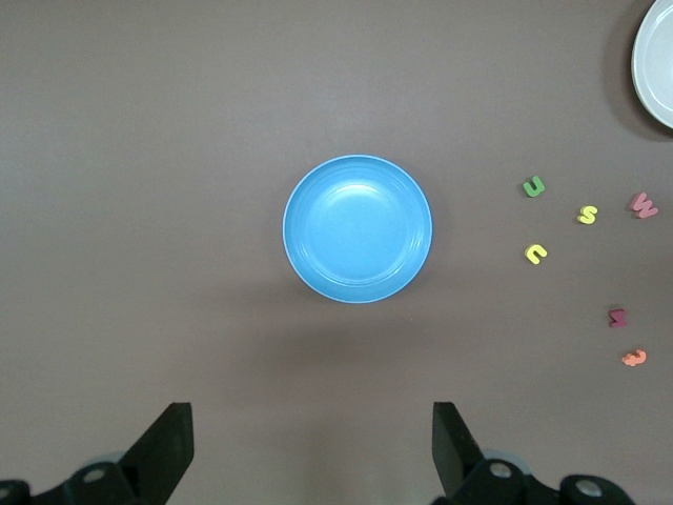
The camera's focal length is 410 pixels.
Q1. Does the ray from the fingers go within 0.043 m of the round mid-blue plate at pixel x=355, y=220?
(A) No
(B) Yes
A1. A

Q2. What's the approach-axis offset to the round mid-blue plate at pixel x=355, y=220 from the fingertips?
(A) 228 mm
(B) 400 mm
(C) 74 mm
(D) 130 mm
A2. B

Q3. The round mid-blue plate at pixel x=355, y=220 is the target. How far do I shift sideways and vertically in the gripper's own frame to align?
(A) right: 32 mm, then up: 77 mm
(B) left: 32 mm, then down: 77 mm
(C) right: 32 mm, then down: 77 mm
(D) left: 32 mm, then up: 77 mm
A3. A

